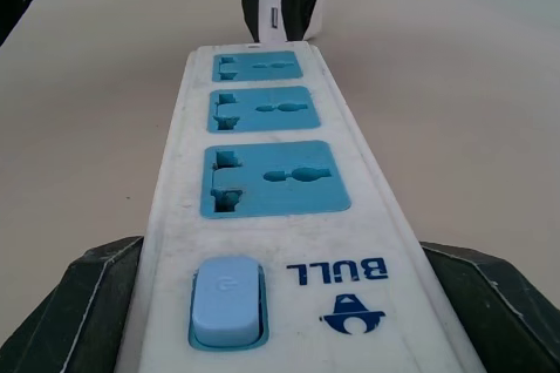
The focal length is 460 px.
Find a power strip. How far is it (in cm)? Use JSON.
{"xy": [292, 326], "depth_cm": 7.2}
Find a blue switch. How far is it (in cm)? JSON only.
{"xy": [225, 320], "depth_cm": 6.9}
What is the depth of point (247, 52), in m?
0.191
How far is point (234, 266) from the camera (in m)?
0.078
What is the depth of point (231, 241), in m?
0.089
